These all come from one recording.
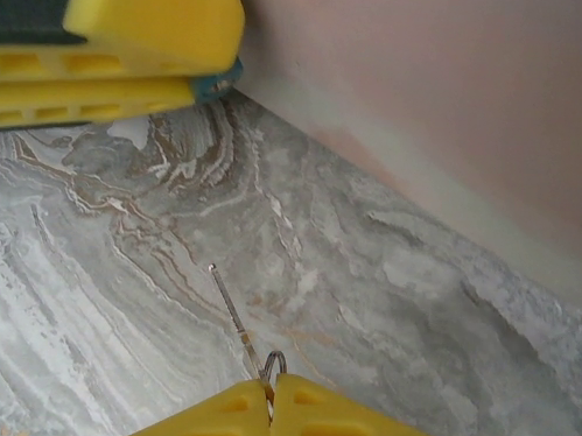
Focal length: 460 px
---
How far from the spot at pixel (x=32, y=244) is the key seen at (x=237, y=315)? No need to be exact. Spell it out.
Ninety-three millimetres
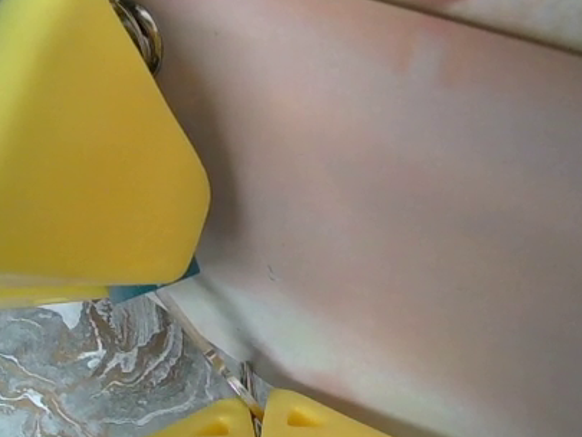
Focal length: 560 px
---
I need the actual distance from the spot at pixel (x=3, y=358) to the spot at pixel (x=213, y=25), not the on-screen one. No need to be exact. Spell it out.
One hundred sixty-eight millimetres
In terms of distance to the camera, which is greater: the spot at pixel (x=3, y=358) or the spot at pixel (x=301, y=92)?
The spot at pixel (x=3, y=358)
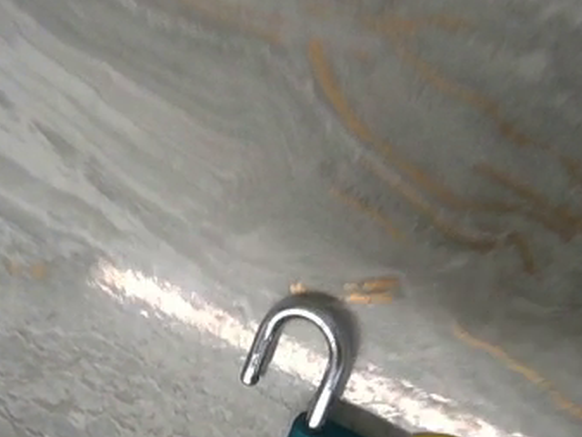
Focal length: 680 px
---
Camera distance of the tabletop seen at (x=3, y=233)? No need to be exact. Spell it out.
One hundred sixty-five millimetres
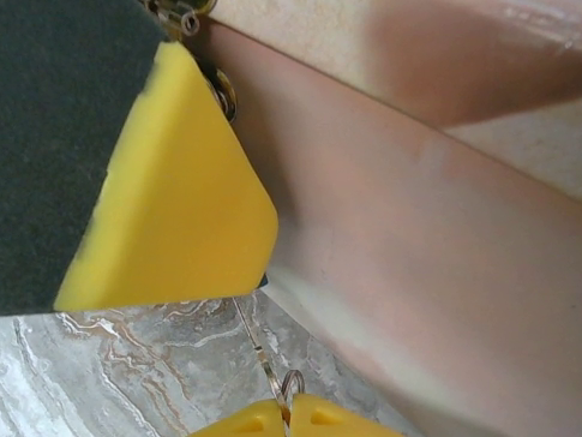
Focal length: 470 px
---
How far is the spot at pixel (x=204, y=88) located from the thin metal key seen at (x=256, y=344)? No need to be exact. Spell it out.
One hundred thirty millimetres
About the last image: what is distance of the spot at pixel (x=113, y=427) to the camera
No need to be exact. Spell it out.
One hundred sixty-two millimetres
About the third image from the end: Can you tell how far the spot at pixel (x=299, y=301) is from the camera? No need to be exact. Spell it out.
Eighty-six millimetres
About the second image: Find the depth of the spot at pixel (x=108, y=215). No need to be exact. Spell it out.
Sixty-one millimetres
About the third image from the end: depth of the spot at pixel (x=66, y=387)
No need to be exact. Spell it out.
One hundred eighty-seven millimetres
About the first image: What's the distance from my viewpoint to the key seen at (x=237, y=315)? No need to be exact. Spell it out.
One hundred fifty-eight millimetres
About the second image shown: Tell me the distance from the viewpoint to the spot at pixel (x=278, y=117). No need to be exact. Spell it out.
Seventy-two millimetres
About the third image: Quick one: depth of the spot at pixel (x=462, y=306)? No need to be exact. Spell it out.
One hundred thirty-one millimetres
